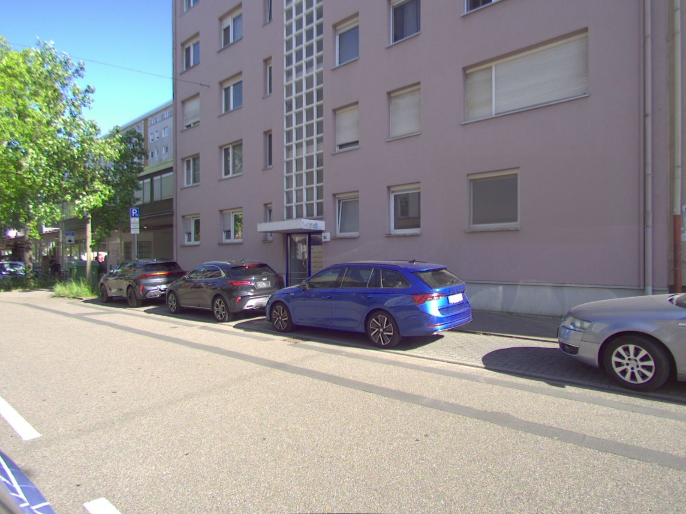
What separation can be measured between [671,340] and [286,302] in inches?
253

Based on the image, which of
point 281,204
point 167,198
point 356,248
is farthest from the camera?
point 167,198

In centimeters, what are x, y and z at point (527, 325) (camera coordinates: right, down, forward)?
(382, 138, 883)

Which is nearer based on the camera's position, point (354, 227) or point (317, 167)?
point (354, 227)

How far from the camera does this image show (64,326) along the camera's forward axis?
1039 centimetres

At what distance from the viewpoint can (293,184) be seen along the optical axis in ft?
51.1

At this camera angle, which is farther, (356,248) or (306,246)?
(306,246)

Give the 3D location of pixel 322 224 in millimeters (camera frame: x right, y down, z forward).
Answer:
(-686, -1065, 14260)

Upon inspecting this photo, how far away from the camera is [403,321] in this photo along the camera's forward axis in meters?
7.04

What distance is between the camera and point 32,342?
8.09m

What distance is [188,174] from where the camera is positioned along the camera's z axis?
21295mm

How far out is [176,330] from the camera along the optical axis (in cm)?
972

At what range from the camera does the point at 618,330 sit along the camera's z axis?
5020 mm

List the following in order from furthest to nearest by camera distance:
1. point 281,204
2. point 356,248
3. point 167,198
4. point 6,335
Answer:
point 167,198 → point 281,204 → point 356,248 → point 6,335

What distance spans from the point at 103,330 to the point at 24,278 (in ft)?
59.5

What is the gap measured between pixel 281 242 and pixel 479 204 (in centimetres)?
714

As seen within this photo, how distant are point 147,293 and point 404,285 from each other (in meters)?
10.2

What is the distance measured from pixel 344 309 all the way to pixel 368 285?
2.07 ft

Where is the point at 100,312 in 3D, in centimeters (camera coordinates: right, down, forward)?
(-763, 169, 1347)

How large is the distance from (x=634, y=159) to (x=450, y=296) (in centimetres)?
499

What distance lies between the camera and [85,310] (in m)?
14.4

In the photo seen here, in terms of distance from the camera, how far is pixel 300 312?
28.5 feet

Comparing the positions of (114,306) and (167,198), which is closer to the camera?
(114,306)
